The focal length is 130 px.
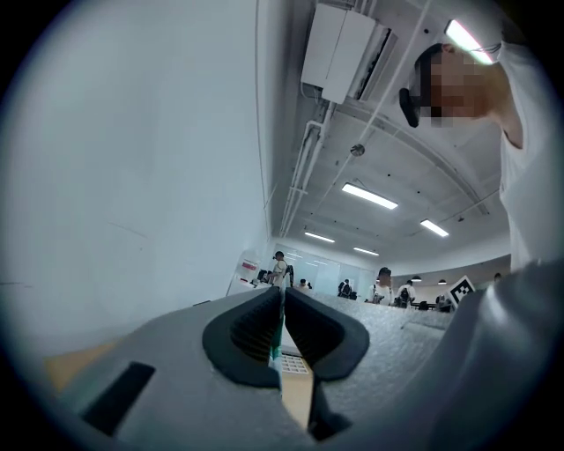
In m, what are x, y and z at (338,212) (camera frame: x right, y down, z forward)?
(2.013, -0.321, 4.478)

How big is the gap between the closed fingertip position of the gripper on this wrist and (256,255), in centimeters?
177.9

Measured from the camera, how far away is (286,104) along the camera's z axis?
1530mm

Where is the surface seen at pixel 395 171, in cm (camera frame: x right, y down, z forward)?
(246.1, -109.9, 226.8)

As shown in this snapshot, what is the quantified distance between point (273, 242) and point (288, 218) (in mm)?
1606

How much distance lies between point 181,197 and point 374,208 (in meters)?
4.51

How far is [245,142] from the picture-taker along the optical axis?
35.31 inches

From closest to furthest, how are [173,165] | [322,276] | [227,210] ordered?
1. [173,165]
2. [227,210]
3. [322,276]

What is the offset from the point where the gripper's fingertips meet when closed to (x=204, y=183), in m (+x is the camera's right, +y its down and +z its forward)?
(-0.412, -0.254, 0.518)

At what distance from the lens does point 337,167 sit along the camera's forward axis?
9.261ft

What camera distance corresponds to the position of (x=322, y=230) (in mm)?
5497

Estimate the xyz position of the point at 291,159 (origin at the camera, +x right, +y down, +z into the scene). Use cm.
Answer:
(20.8, -137.9, 279.2)

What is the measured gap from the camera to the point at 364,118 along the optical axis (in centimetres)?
153.4

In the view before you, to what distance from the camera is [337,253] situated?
5.30 metres

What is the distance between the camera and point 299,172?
2.18 m

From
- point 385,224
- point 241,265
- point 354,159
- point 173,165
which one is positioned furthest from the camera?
point 385,224

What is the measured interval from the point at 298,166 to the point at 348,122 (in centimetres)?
120.3

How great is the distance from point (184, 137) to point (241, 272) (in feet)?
5.46

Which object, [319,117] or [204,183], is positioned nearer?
[204,183]

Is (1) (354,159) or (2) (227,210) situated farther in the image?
(1) (354,159)

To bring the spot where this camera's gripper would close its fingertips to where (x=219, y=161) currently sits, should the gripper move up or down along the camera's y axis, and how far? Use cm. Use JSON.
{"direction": "up", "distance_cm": 40.3}

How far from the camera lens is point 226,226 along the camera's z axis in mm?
1078

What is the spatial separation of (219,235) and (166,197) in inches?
24.10

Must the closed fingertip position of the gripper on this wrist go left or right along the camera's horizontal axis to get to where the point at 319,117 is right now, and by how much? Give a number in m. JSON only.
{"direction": "right", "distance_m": 0.604}

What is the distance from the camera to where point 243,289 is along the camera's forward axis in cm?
164.8

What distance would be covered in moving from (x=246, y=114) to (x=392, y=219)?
491.3 cm

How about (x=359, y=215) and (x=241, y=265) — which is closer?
(x=241, y=265)
